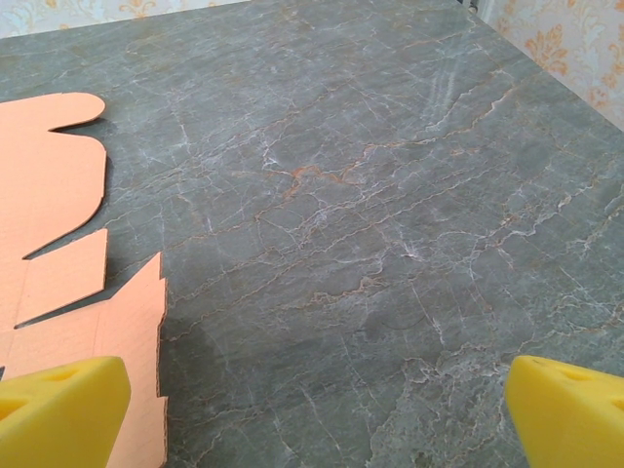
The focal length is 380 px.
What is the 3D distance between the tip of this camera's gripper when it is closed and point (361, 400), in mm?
66

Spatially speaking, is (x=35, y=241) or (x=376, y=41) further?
(x=376, y=41)

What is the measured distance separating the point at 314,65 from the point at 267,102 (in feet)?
0.196

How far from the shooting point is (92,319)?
0.173 m

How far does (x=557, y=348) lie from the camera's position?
158 mm

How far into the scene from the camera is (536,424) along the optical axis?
0.273 feet

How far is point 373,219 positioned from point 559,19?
0.284 m

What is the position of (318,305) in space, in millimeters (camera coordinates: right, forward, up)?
(1, 174, -34)

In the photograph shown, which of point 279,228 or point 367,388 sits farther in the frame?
point 279,228

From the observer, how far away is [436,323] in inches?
6.58

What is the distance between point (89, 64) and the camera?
0.317 m

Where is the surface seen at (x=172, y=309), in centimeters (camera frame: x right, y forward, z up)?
(-6.6, 17.5, -3.6)

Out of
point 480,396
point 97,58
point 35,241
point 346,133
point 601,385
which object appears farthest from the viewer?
point 97,58

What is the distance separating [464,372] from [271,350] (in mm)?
80

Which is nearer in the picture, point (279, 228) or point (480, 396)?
point (480, 396)

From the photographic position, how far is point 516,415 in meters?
0.091

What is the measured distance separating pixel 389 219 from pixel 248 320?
90 millimetres

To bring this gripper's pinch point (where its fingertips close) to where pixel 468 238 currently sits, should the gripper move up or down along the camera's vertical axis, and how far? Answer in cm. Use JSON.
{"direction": "up", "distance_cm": 3.1}

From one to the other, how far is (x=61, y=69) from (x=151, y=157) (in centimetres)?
15.6

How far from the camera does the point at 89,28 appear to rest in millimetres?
359

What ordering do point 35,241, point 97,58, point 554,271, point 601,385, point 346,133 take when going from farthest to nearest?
point 97,58 > point 346,133 > point 35,241 > point 554,271 > point 601,385

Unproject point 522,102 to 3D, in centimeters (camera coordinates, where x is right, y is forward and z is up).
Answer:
(14.5, 26.5, 9.0)

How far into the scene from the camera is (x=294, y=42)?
328mm

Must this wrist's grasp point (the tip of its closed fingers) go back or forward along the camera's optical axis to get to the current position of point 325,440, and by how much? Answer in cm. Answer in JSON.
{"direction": "forward", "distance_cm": 4.7}

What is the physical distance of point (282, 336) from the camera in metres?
0.166

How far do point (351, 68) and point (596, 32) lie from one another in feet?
0.643

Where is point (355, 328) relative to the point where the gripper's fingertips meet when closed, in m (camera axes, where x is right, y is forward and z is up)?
(0.017, 0.074, -0.007)
